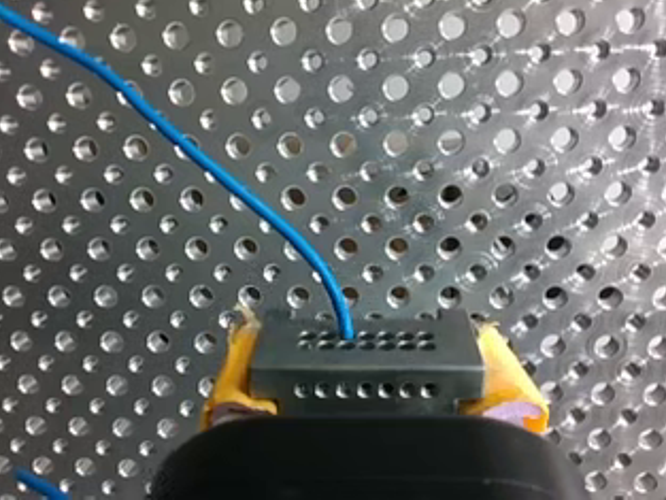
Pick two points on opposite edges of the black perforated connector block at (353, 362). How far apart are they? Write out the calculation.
Actual size ≈ 4.0 cm
Opposite edges: (252, 362), (481, 362)
Size in pixels = 481 − 252 = 229 px
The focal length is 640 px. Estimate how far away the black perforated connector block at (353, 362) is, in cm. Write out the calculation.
Depth = focal length × actual size / size in pixels = 640 × 4.0 / 229 = 11.2 cm
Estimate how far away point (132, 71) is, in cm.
24.0
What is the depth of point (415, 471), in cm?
7.6
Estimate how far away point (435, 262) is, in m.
0.248
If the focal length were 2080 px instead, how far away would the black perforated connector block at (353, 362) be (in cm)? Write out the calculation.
Depth = focal length × actual size / size in pixels = 2080 × 4.0 / 229 = 36.3 cm
